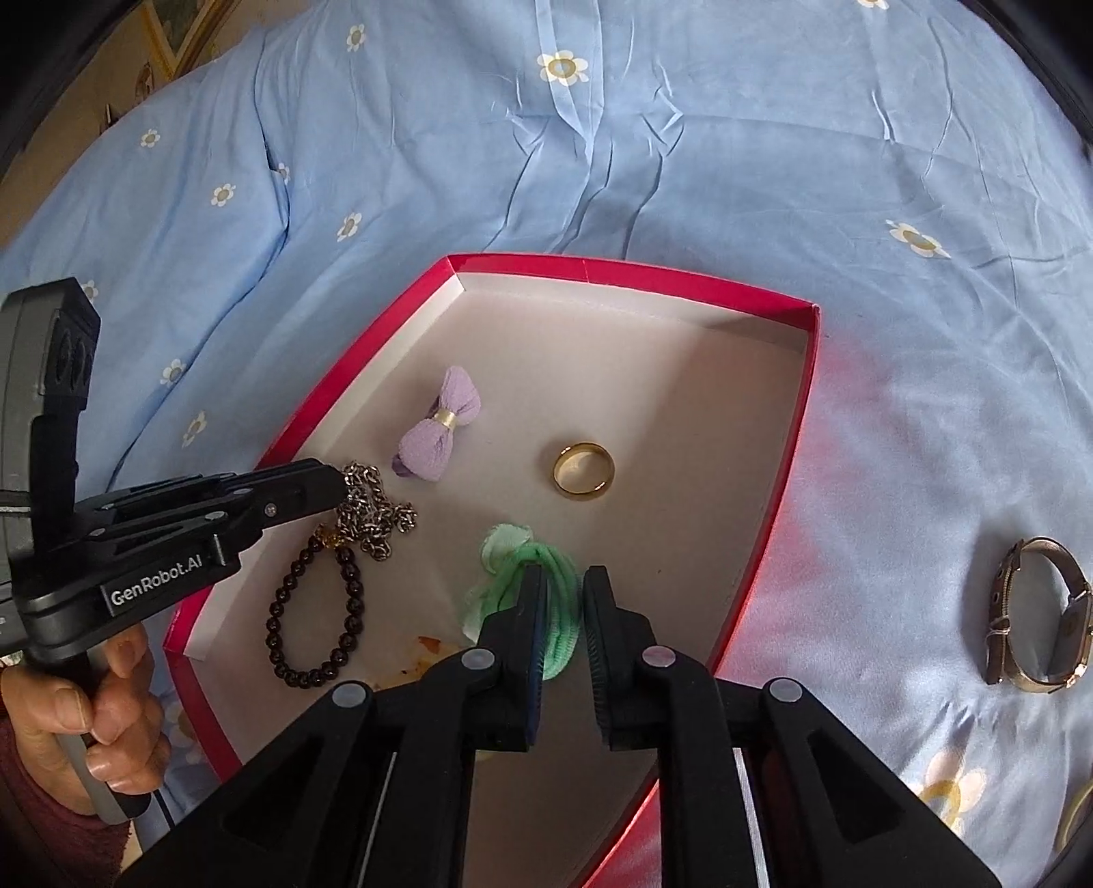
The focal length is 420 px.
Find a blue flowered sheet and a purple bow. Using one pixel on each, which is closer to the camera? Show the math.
Blue flowered sheet: at (510, 143), depth ≈ 31.5 cm
Purple bow: at (423, 454), depth ≈ 16.3 cm
Comparison: 16.3 < 31.5
Closer: purple bow
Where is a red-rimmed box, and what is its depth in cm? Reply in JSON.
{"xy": [688, 374], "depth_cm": 16.7}
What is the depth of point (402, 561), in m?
0.157
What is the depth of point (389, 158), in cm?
37.9
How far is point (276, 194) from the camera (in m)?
0.482
